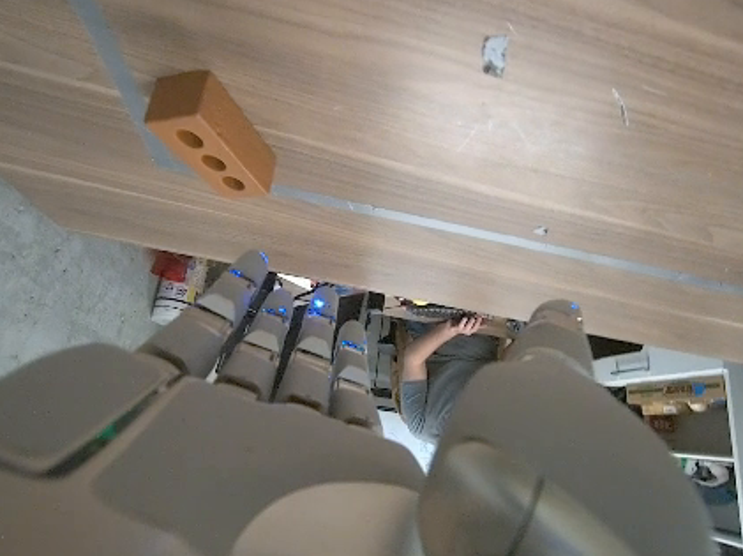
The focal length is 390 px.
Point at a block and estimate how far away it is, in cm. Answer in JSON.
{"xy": [198, 120], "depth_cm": 30.8}
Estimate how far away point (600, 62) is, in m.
0.265
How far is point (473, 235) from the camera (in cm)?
52.1
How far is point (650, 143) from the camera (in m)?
0.328
